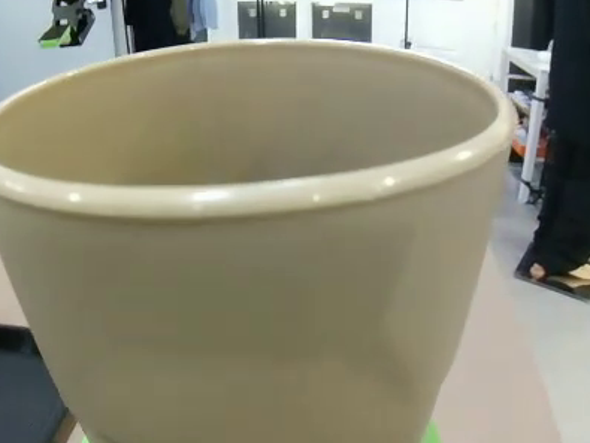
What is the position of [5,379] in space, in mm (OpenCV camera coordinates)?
(-186, 101, 305)

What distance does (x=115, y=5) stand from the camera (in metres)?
3.487

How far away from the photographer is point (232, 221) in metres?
0.052

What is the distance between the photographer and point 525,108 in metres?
2.578

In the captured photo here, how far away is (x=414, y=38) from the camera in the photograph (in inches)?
140.04

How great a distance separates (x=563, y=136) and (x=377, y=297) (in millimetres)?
1932

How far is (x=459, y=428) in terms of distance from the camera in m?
0.284

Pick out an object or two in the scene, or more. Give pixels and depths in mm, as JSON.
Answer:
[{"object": "held cup", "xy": [235, 300], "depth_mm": 57}]

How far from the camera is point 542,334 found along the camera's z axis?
66.00 inches

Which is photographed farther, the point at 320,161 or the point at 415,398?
the point at 320,161

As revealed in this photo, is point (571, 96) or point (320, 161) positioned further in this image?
point (571, 96)

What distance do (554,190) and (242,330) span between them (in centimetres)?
214.9

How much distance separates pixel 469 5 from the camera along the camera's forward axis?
11.259ft

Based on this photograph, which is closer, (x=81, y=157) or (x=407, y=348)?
(x=407, y=348)

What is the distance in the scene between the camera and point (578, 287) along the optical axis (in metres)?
1.867

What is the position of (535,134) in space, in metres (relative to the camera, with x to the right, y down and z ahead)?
(1.169, -0.430, 2.447)

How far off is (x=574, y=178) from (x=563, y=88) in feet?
1.111

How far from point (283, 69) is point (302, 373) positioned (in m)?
0.072
